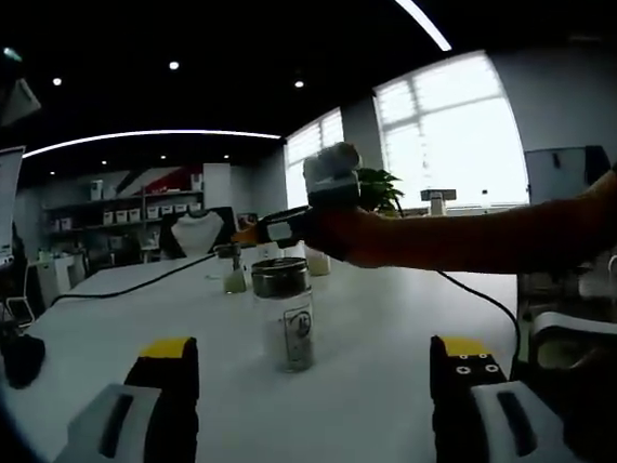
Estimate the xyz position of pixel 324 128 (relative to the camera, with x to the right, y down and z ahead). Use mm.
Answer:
(253, -1743, 3552)

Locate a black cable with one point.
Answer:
(127, 291)

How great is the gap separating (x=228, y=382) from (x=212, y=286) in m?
0.340

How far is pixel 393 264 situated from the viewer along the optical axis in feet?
0.869

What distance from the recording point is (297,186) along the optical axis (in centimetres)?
428.9

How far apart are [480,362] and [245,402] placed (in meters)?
0.141

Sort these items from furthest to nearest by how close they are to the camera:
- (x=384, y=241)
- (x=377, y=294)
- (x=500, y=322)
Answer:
(x=377, y=294) > (x=384, y=241) > (x=500, y=322)

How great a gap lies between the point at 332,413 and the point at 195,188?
529.8 cm

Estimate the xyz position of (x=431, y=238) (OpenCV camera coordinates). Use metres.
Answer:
(0.141, 0.007, 0.235)

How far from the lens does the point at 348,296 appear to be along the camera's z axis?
0.326 metres

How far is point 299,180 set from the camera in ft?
13.858

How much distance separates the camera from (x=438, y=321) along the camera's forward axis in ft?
0.657

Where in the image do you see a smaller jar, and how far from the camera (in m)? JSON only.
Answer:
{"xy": [233, 275], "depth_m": 0.386}

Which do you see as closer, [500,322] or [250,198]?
[500,322]

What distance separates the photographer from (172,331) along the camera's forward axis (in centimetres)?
22.4

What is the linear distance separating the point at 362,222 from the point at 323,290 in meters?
0.159

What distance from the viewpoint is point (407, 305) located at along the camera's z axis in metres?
0.262

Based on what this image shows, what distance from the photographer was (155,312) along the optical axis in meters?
0.284

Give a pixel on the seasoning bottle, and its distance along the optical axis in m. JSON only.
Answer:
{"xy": [290, 315], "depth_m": 0.153}

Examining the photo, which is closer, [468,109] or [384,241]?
[384,241]
